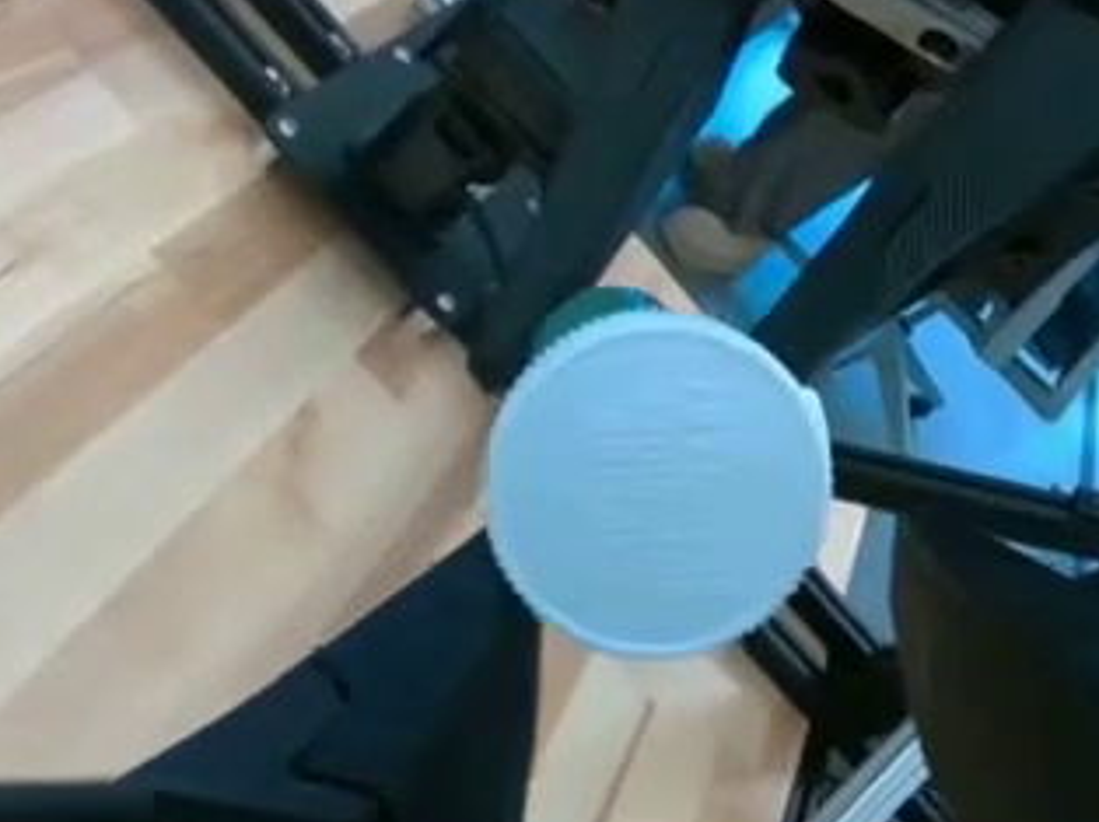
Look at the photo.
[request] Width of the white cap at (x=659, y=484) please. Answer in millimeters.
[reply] About 26 millimeters
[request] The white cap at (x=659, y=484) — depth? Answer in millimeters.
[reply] About 84 millimeters
